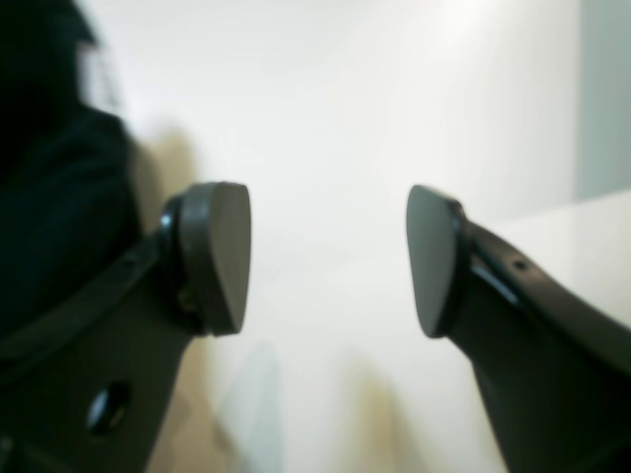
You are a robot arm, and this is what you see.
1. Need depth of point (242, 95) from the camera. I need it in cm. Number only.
22.3
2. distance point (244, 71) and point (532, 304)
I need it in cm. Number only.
21.8
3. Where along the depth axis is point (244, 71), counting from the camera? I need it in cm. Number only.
22.8
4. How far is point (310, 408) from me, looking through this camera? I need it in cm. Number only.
18.0
